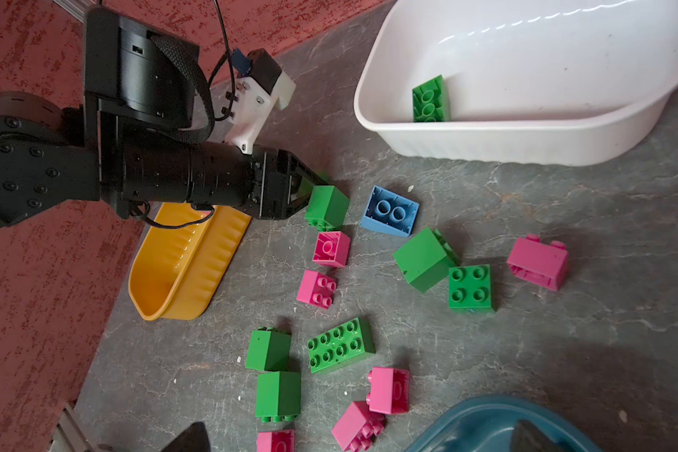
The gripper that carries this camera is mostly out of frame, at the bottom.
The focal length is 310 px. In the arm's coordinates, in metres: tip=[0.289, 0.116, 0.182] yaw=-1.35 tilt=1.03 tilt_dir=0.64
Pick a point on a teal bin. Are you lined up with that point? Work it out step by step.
Teal bin: at (443, 428)
Where the gripper would land if lowered vertically: (459, 429)
Gap right in the image ≈ -0.005 m
Gap up in the image ≈ 0.000 m
Image right, in the arm's axes = (cos(yaw), sin(yaw)) = (cos(-1.35), sin(-1.35)) = (0.219, -0.976)
Image up, in the arm's axes = (-sin(yaw), cos(yaw)) = (0.976, 0.219)
Move = gap right × image right + gap up × image up = -0.005 × (0.219, -0.976) + 0.000 × (0.976, 0.219) = (-0.001, 0.005) m
Target = tip + move = (0.289, 0.116) + (-0.001, 0.005) = (0.288, 0.121) m
Length of the move = √((-0.001)² + 0.005²) = 0.005 m
Lined up (within 0.02 m)? 0.005 < 0.02, so yes
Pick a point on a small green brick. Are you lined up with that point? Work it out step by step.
Small green brick: at (326, 206)
Where the gripper would land if lowered vertically: (459, 429)
Gap right in the image ≈ -0.119 m
Gap up in the image ≈ 0.202 m
Image right, in the arm's axes = (cos(yaw), sin(yaw)) = (cos(-1.35), sin(-1.35)) = (0.219, -0.976)
Image up, in the arm's axes = (-sin(yaw), cos(yaw)) = (0.976, 0.219)
Move = gap right × image right + gap up × image up = -0.119 × (0.219, -0.976) + 0.202 × (0.976, 0.219) = (0.171, 0.160) m
Target = tip + move = (0.289, 0.116) + (0.171, 0.160) = (0.460, 0.276) m
Length of the move = √(0.171² + 0.160²) = 0.234 m
Lined up (within 0.02 m)? 0.234 ≥ 0.02, so no
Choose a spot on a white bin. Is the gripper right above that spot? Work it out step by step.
White bin: at (514, 142)
Where the gripper would land if lowered vertically: (459, 429)
Gap right in the image ≈ 0.065 m
Gap up in the image ≈ 0.175 m
Image right, in the arm's axes = (cos(yaw), sin(yaw)) = (cos(-1.35), sin(-1.35)) = (0.219, -0.976)
Image up, in the arm's axes = (-sin(yaw), cos(yaw)) = (0.976, 0.219)
Move = gap right × image right + gap up × image up = 0.065 × (0.219, -0.976) + 0.175 × (0.976, 0.219) = (0.185, -0.025) m
Target = tip + move = (0.289, 0.116) + (0.185, -0.025) = (0.474, 0.091) m
Length of the move = √(0.185² + (-0.025)²) = 0.187 m
Lined up (within 0.02 m)? 0.187 ≥ 0.02, so no
